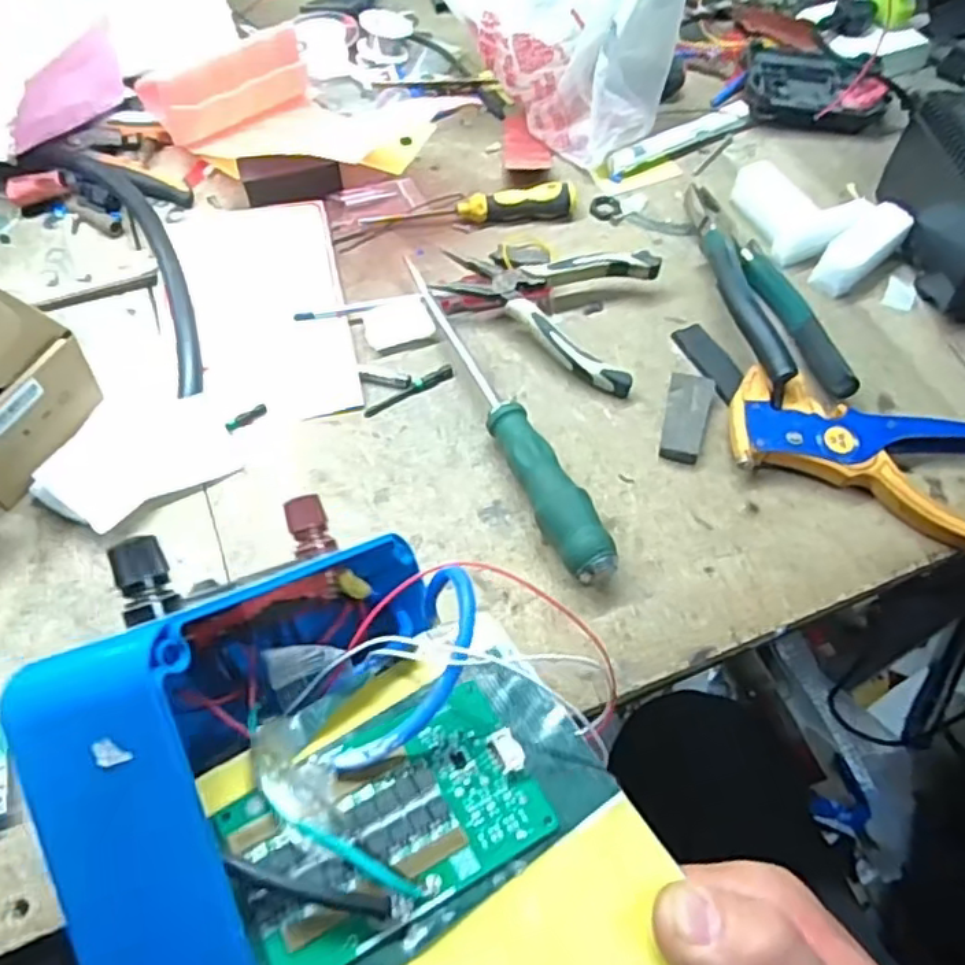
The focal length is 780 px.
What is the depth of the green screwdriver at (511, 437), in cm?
47.4
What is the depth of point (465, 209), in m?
0.56
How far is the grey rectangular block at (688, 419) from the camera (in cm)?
48.3
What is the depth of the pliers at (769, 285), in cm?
52.0
